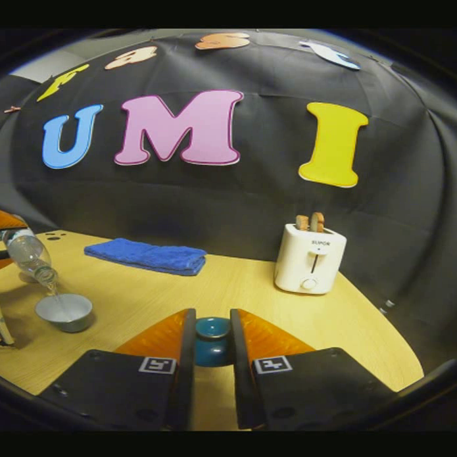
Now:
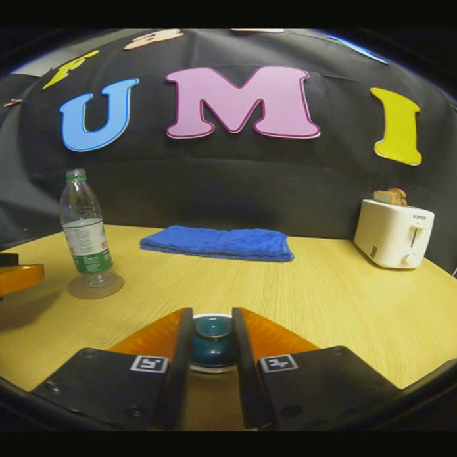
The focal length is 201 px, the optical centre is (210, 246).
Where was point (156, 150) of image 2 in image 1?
[108, 173]
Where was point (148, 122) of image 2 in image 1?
[105, 147]
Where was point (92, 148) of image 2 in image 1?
[62, 167]
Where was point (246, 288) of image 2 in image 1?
[133, 291]
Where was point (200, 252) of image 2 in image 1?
[122, 261]
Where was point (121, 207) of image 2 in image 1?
[82, 219]
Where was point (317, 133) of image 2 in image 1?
[236, 159]
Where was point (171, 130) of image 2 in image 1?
[117, 157]
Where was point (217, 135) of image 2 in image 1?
[152, 163]
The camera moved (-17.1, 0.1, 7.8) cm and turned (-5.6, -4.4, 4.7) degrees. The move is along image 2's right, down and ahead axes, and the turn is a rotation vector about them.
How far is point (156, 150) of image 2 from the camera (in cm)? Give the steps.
In image 1: (108, 173)
Lens distortion: too large to triangulate
Estimated depth ≈ 46.4 cm
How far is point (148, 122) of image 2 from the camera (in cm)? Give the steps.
In image 1: (105, 147)
Lens distortion: too large to triangulate
Estimated depth ≈ 41.0 cm
